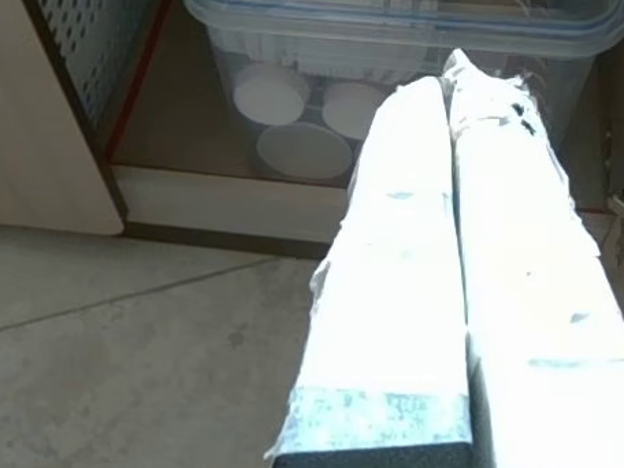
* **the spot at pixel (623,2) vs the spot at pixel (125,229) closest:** the spot at pixel (623,2)
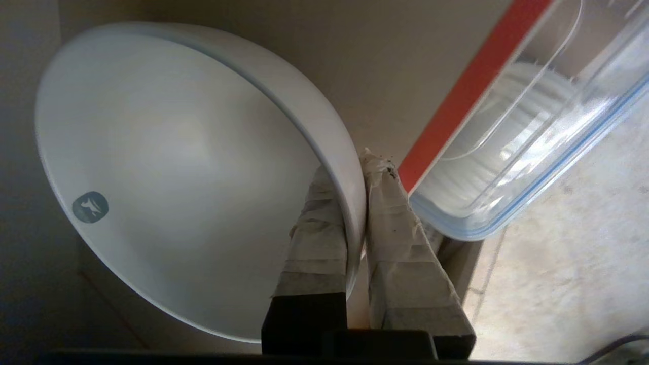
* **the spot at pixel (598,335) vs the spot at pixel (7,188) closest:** the spot at pixel (7,188)
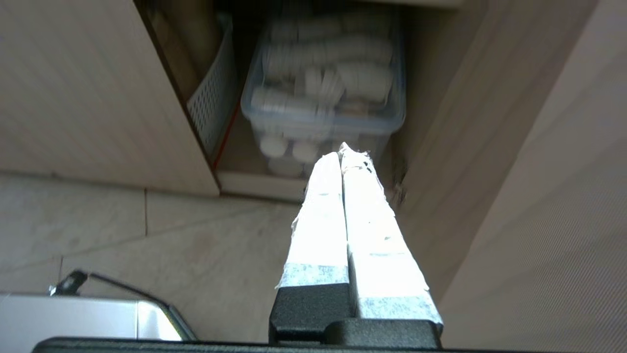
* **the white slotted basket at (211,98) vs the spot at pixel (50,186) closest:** the white slotted basket at (211,98)
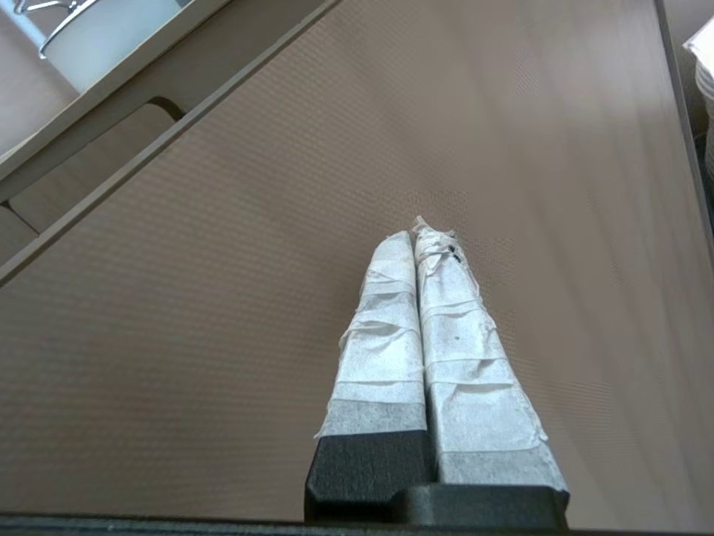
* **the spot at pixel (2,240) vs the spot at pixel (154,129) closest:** the spot at pixel (154,129)
